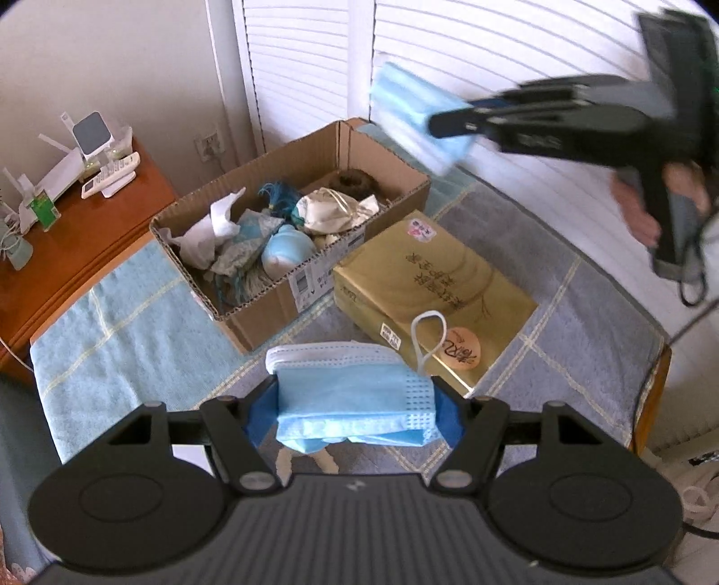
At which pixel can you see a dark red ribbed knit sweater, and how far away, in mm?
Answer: I don't see a dark red ribbed knit sweater.
Need the closer of the point at <197, 141> and the point at <242, 341> to the camera.
Answer: the point at <242, 341>
Distance of the point at <153, 527> relative to the point at <497, 427>, in mm?
Answer: 80 mm
Estimate the camera's range to the folded pale-blue pleated face mask at <351, 396>. Answer in mm.
Answer: 132 mm
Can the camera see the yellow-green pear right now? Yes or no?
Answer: no
